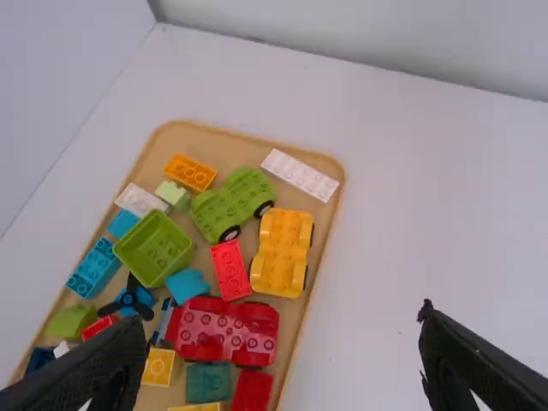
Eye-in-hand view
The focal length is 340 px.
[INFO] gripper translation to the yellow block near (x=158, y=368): 12 cm to the left, 20 cm down, 15 cm forward
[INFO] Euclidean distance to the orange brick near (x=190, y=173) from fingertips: 34 cm
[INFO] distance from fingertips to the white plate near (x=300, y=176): 32 cm
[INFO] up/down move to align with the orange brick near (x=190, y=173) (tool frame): 7 cm down
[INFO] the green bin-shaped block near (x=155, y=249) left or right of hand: Left
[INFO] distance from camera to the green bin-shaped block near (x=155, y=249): 37 cm
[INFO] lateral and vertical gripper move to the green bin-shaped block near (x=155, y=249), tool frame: 14 cm to the left, 13 cm down
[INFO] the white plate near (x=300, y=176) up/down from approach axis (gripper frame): 7 cm down
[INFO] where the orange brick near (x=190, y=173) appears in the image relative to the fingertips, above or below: Above
